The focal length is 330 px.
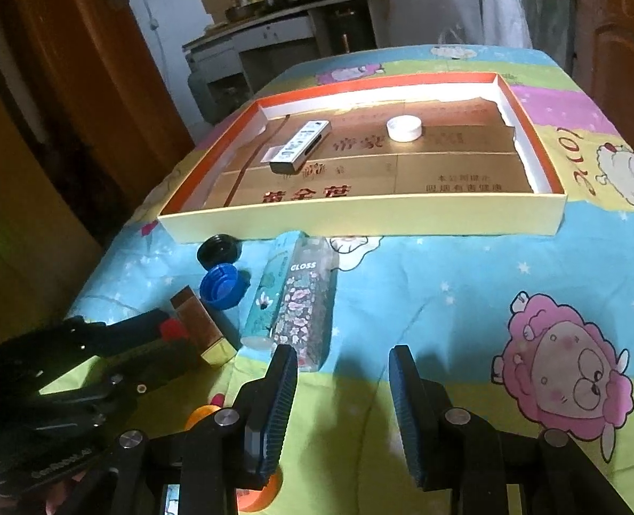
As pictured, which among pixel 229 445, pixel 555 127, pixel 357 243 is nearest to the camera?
pixel 229 445

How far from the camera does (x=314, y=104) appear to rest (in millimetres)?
376

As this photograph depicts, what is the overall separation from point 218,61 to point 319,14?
2.285ft

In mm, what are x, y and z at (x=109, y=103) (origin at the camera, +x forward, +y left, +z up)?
(305, 252, 184)

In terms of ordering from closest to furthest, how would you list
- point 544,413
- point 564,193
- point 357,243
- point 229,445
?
point 229,445
point 544,413
point 564,193
point 357,243

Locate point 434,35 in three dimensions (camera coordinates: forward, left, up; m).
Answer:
(1.642, -0.704, 1.417)

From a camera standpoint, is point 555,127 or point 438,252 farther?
point 555,127

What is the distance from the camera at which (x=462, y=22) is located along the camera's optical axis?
151.4cm

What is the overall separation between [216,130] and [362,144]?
10.55 inches

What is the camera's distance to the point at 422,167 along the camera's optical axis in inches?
9.52

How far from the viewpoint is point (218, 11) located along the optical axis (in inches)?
74.00

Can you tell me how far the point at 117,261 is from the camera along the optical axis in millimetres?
291

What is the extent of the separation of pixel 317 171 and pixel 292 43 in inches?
73.40

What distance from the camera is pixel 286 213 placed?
213 millimetres

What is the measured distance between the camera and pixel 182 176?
1.203 feet

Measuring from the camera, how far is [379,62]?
0.49 meters

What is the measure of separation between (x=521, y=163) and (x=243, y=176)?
247mm

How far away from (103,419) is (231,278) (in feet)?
0.42

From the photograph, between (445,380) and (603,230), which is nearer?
(445,380)

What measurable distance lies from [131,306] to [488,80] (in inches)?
16.36

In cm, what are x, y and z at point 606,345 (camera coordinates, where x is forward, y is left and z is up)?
(11.4, -14.6, -4.4)

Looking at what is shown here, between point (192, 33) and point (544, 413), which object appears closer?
point (544, 413)

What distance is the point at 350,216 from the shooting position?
20.2cm
